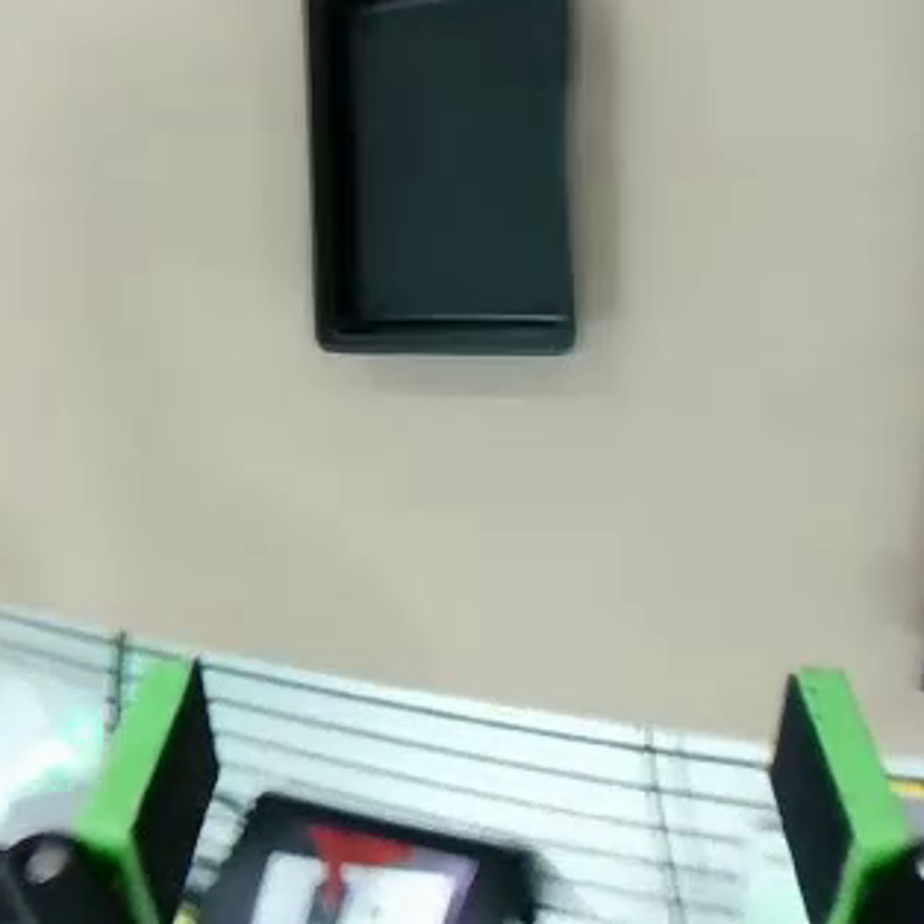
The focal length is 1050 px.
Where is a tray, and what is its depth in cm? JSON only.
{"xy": [436, 51], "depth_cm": 50.0}
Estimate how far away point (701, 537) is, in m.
0.483
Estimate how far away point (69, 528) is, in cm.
66.5
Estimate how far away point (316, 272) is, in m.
0.516
